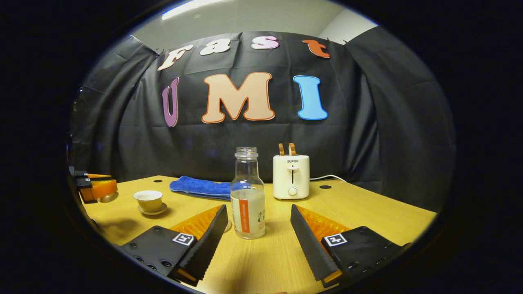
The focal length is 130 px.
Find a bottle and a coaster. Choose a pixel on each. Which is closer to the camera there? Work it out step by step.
Bottle: at (247, 187), depth: about 20.7 cm
Coaster: at (164, 205), depth: about 25.0 cm
Comparison: 20.7 < 25.0
Closer: bottle
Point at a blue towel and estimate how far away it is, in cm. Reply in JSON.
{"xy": [200, 188], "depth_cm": 41.5}
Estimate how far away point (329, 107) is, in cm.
61.2
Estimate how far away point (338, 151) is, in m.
0.62
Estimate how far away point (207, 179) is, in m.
0.66
